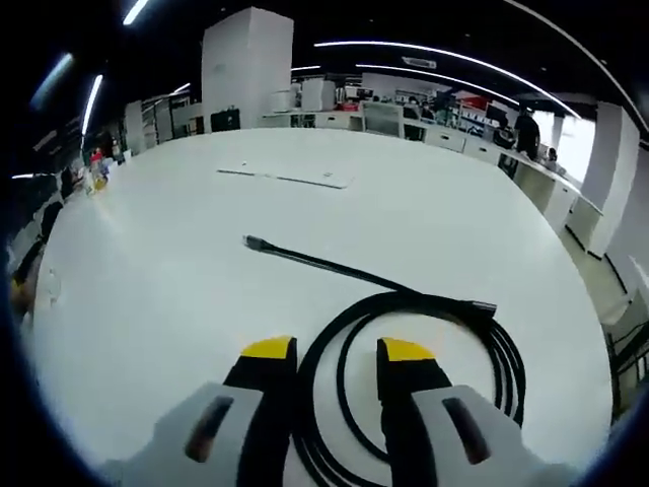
the spot at pixel (323, 101) camera range	2.0 metres
the spot at pixel (336, 95) z-depth	2.2 metres
the spot at pixel (257, 123) to the spot at pixel (323, 101) dist	1.1 metres
the spot at pixel (473, 331) / the spot at pixel (246, 108) distance	3.2 metres
the spot at pixel (257, 123) distance to camera	2.5 metres
line length the spot at pixel (491, 319) to the spot at pixel (336, 95)	2.8 metres
